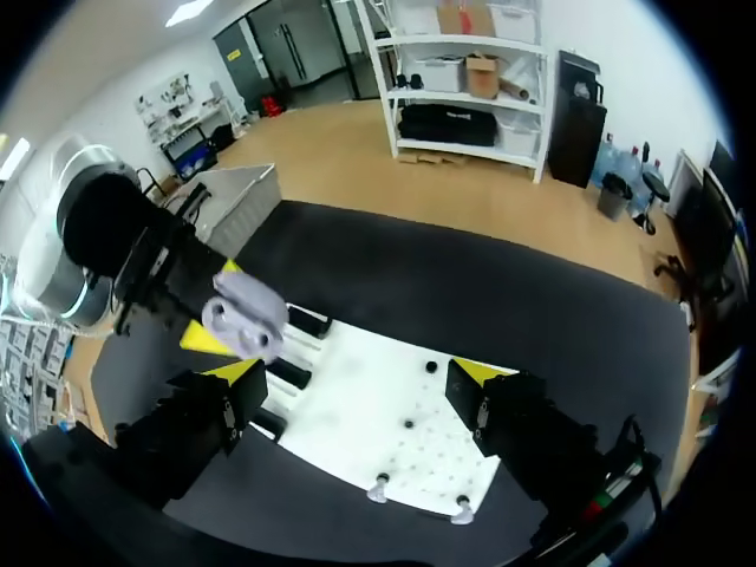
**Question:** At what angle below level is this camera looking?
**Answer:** approximately 55 degrees

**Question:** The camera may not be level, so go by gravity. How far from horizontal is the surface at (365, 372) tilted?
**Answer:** approximately 1 degree

